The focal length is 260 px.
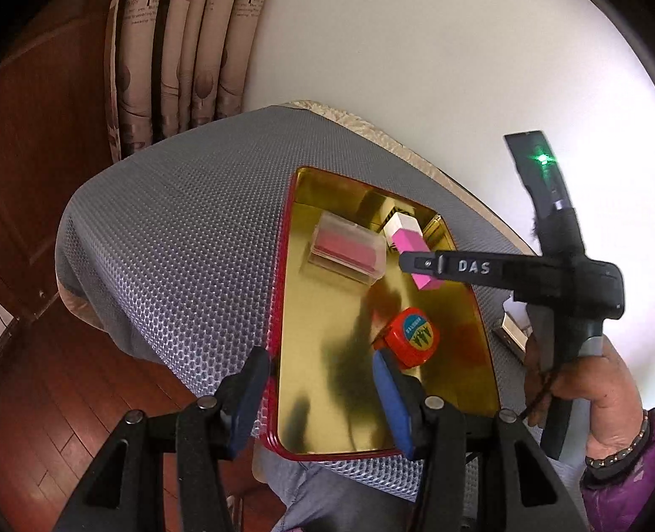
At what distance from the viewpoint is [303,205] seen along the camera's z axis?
281 mm

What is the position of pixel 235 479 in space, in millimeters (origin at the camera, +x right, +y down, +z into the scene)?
(-251, 583, 497)

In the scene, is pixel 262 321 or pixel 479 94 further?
pixel 479 94

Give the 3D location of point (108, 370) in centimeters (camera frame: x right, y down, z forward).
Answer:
(-67.0, 30.9, 53.1)

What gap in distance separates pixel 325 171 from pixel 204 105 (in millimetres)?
624

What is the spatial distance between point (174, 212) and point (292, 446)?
238mm

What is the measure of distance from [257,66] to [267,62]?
0.142 ft

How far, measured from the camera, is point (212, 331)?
6.80 inches

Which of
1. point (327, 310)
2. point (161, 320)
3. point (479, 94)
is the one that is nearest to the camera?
point (161, 320)

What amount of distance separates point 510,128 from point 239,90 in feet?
2.47

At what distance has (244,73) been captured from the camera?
60.6cm

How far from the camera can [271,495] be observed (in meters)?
0.49

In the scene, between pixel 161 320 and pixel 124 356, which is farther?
pixel 124 356

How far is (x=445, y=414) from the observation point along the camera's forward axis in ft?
0.20

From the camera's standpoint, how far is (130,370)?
0.56m

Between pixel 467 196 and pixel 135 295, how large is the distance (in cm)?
60.1

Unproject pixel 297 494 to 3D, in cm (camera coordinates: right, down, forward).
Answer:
(-2.6, 21.0, 16.8)

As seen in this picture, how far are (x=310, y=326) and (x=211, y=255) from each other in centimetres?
10.6

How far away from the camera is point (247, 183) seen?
0.29 metres

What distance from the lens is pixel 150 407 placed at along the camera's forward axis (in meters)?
0.52

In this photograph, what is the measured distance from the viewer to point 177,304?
0.18 m

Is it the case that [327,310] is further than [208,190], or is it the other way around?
[208,190]

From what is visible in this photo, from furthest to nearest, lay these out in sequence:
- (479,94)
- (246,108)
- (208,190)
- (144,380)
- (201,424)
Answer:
(246,108), (144,380), (479,94), (208,190), (201,424)
